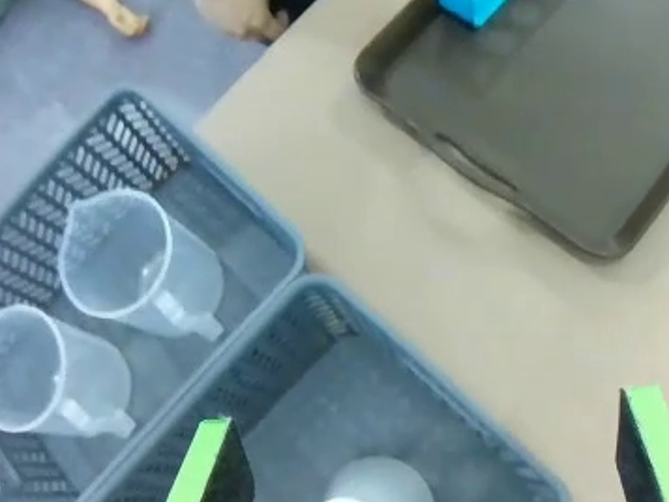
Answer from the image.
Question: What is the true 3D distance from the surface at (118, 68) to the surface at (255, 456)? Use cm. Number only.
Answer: 163.2

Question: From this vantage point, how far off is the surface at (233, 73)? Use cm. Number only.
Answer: 177.8

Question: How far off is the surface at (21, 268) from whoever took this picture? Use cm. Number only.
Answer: 55.3

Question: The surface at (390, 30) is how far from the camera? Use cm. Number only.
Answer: 59.0

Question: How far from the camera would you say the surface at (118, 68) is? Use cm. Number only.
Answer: 188.7

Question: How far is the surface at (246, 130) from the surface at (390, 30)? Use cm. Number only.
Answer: 16.1

